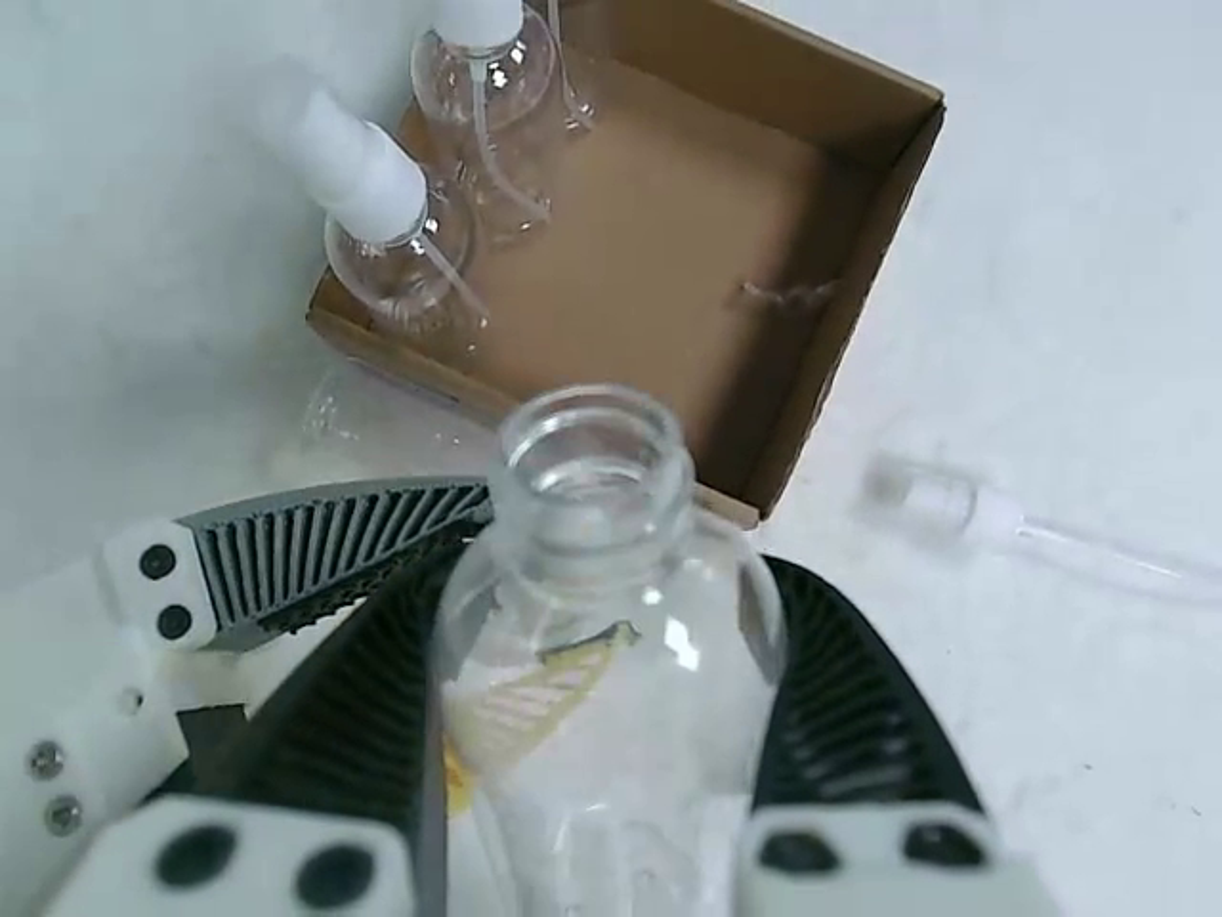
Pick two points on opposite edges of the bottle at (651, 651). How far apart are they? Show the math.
Actual span ~ 4.5 cm
Opposite edges: (434, 651), (781, 651)
Apparent span = 781 - 434 = 347 px
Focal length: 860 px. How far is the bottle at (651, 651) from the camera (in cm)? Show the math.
Depth = focal length * actual span / apparent span = 860 * 4.5 / 347 = 11.2 cm
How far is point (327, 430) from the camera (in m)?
0.31
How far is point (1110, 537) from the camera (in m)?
0.31
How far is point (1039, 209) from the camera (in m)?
0.32
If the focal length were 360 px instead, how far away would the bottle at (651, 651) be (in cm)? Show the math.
Depth = focal length * actual span / apparent span = 360 * 4.5 / 347 = 4.7 cm
